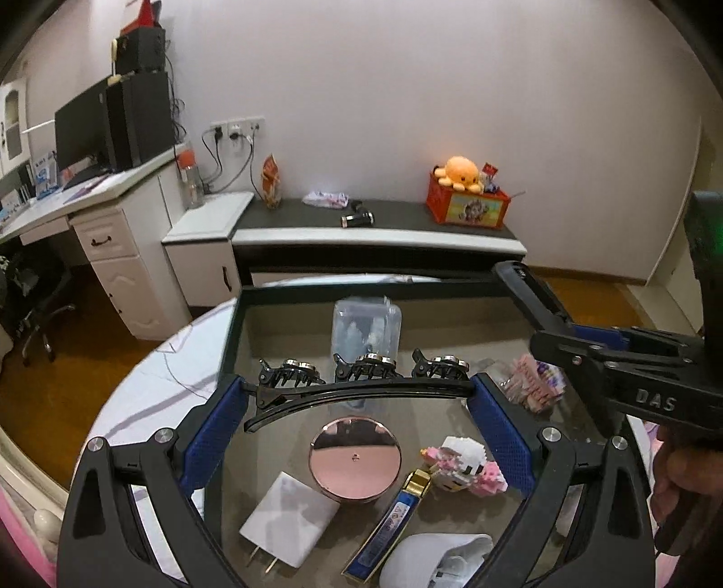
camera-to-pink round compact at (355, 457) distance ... 118 millimetres
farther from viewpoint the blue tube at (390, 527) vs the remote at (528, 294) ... The remote
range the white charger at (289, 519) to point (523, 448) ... 126 millimetres
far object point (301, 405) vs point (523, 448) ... Point (301, 405)
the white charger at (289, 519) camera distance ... 113 millimetres
